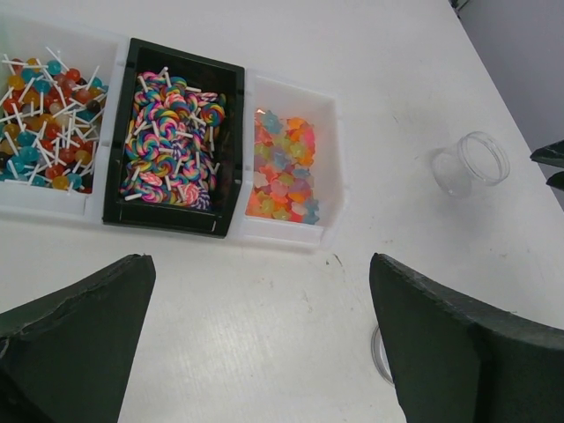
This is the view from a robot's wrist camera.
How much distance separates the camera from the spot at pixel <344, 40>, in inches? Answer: 24.6 in
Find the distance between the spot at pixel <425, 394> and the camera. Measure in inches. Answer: 3.9 in
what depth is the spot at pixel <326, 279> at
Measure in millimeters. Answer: 456 mm
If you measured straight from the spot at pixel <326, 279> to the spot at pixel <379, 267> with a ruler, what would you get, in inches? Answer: 12.8 in
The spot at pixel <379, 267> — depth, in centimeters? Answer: 13.6 cm
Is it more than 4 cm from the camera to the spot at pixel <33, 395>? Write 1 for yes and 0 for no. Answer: 1
